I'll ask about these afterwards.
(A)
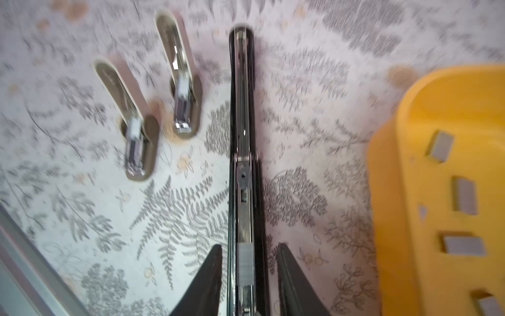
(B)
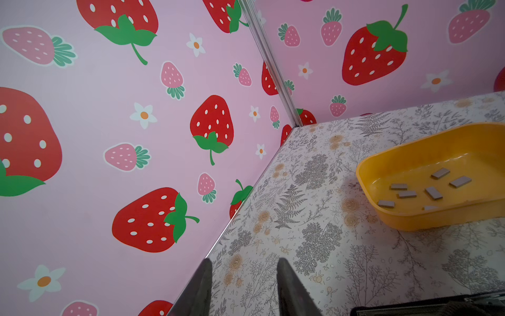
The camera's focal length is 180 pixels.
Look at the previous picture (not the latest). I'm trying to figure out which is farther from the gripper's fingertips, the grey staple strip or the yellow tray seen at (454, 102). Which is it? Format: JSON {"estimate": "yellow tray"}
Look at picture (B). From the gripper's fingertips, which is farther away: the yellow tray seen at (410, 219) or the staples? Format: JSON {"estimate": "staples"}
